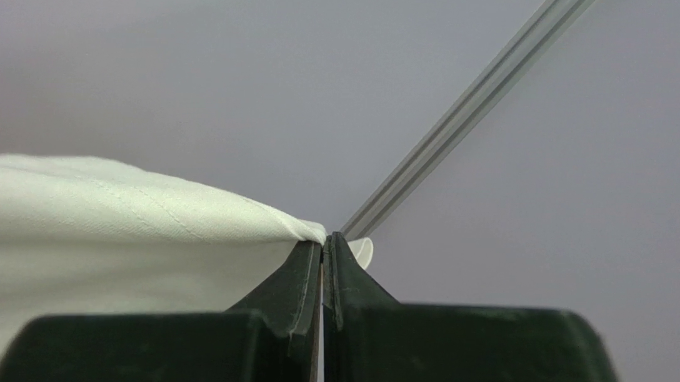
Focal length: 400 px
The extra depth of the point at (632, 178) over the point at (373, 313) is 43.8 cm.
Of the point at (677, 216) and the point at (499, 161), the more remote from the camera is the point at (499, 161).
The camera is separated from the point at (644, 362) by 48.2 cm.
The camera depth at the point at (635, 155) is 46.8 cm.
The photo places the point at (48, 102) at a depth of 41.4 cm.
